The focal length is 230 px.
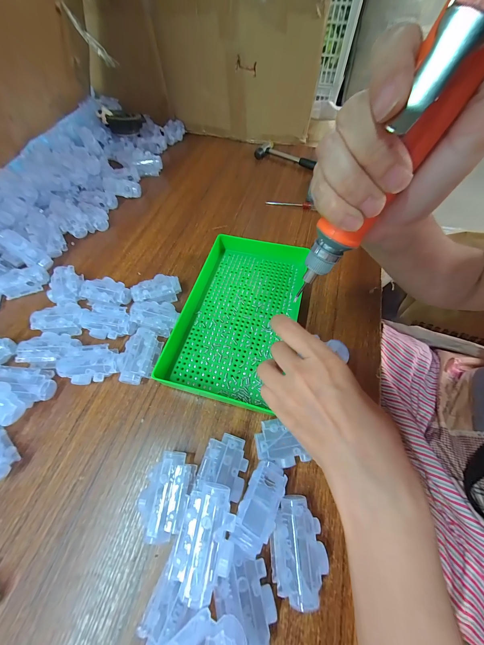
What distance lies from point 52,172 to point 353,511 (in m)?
0.642

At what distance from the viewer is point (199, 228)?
1.422 feet

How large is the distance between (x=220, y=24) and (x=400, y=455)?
0.752 meters

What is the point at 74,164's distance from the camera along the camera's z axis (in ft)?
1.428

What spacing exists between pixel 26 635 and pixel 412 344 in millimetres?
587

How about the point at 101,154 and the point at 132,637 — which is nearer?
the point at 132,637

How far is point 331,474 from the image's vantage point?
0.152m

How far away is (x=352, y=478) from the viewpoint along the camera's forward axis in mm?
142

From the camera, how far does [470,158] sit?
0.121 m

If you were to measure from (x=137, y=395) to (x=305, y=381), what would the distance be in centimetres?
21.6

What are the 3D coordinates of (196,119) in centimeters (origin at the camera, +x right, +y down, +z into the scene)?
(-11.1, -49.9, 56.3)

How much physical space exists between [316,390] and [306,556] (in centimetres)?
14.8

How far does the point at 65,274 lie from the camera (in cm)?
34.6

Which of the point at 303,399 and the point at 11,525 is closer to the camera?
the point at 303,399

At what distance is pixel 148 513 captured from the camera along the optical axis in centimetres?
20.9

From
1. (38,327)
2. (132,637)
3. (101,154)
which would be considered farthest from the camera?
(101,154)

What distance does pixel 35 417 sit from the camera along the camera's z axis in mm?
272

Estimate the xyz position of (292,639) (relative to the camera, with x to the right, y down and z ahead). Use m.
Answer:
(0.041, 0.256, 0.185)

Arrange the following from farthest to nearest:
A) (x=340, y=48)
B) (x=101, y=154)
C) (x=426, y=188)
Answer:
(x=340, y=48)
(x=101, y=154)
(x=426, y=188)

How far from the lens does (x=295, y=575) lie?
0.185 metres

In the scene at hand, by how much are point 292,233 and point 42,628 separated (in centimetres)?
54.4

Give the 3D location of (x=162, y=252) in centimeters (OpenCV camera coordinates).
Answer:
(-14.2, -12.5, 40.6)

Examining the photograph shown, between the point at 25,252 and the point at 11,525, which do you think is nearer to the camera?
the point at 11,525
